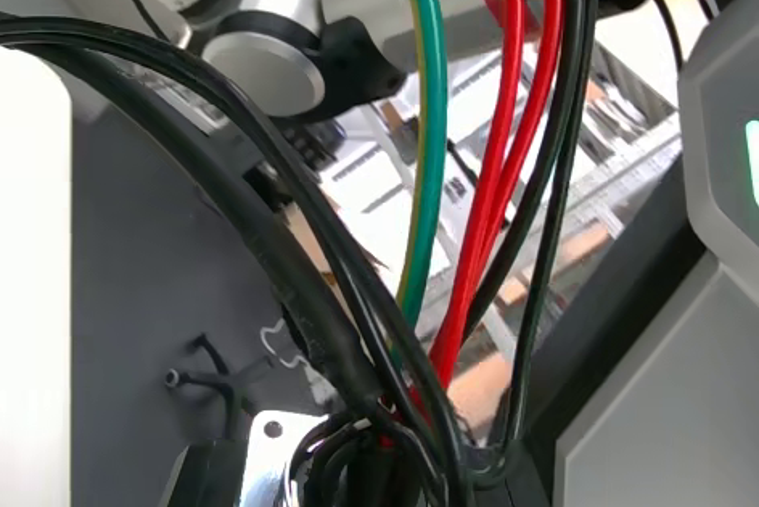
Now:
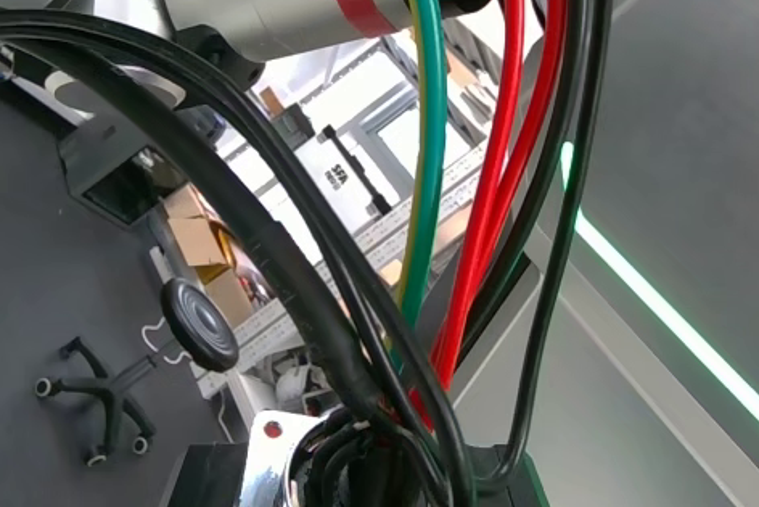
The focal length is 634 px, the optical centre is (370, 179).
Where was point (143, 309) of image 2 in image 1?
[265, 312]
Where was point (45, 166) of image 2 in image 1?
[180, 171]
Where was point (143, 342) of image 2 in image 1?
[262, 343]
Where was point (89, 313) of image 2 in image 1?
[214, 311]
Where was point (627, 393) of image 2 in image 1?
out of view
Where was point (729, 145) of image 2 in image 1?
out of view
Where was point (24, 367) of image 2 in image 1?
[156, 358]
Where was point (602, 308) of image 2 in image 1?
out of view
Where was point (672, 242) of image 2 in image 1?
out of view
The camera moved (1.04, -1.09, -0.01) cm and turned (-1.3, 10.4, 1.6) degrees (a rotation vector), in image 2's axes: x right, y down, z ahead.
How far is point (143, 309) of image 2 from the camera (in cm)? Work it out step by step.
In image 1: (265, 312)
Lens distortion: small
With the camera's turn undone = (265, 312) rotated by (1.3, -10.4, -1.6) degrees = (146, 308)
Parallax in x = 146 - 143 = 3 px, too small to triangulate
Depth ≈ 267.5 cm
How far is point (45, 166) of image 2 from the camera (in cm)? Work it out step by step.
In image 1: (180, 171)
Lens distortion: small
With the camera's turn undone = (180, 171) rotated by (1.3, -10.4, -1.6) degrees = (45, 163)
Parallax in y = 163 - 166 = -3 px, too small to triangulate
Depth ≈ 245.6 cm
